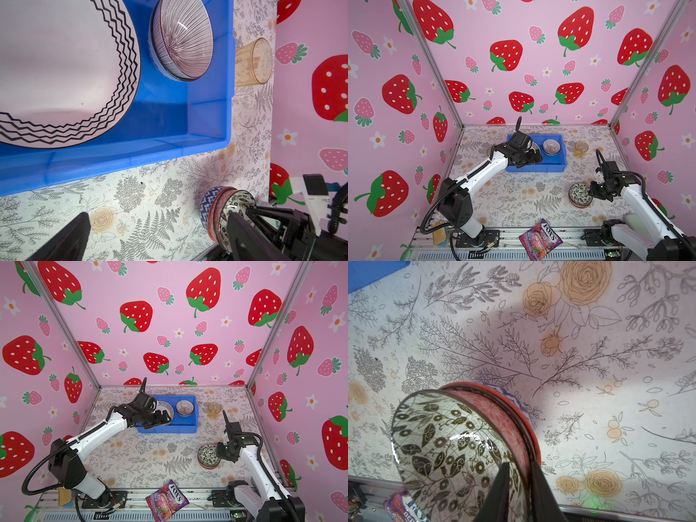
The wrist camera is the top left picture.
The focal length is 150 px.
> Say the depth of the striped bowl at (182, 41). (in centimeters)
About 26.3 cm.
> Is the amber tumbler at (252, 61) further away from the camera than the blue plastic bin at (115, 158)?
Yes.
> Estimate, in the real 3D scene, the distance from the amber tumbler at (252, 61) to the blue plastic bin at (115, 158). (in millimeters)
About 299 mm.
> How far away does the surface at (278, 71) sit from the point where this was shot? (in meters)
About 0.609 m.
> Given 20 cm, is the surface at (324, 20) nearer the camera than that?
No.
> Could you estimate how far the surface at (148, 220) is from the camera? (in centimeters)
About 28.4 cm.
